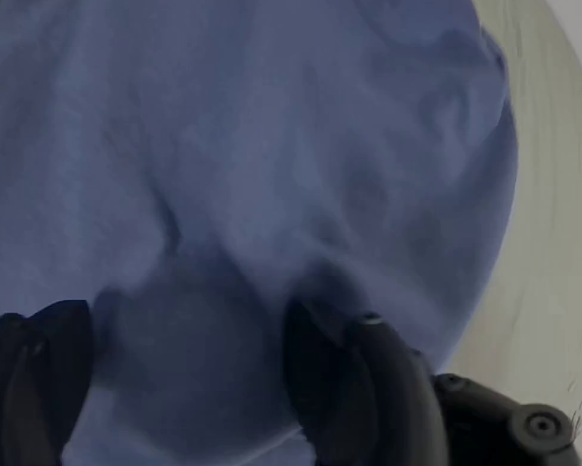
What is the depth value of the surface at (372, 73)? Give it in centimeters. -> 18.4
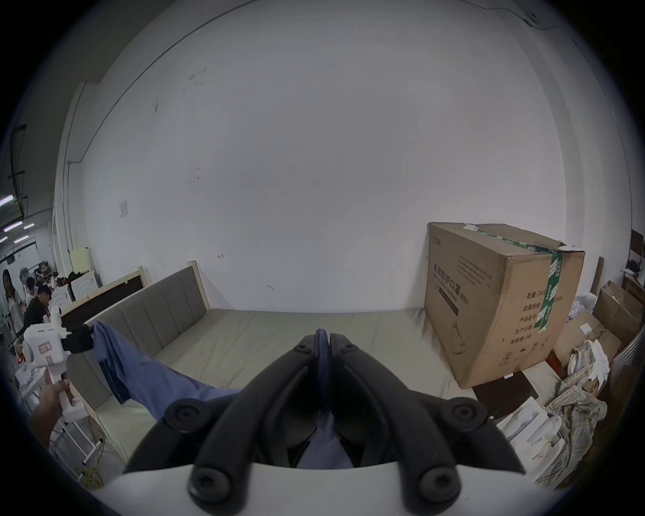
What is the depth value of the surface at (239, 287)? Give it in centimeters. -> 118.0
